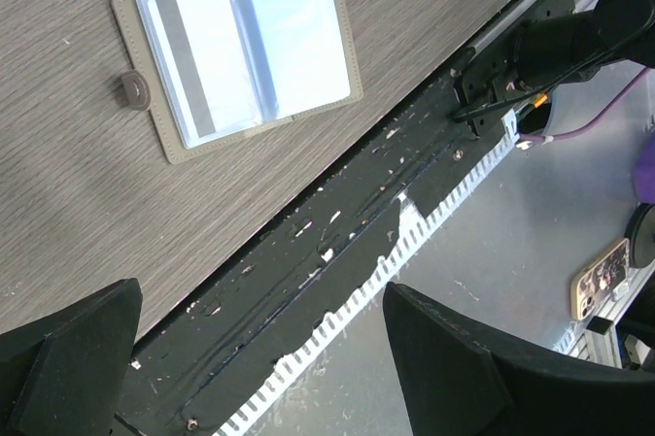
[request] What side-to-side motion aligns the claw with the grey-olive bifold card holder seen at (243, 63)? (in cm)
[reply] 1.3 cm left
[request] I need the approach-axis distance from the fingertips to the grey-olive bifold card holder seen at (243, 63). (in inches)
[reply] Around 7.3 in
